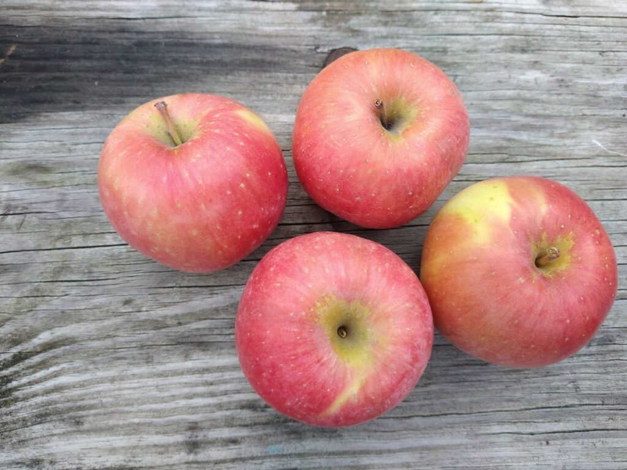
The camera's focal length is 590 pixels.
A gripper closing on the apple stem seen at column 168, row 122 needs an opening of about 0.3 cm.
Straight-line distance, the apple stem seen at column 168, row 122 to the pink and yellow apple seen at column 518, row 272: 15.3 cm.
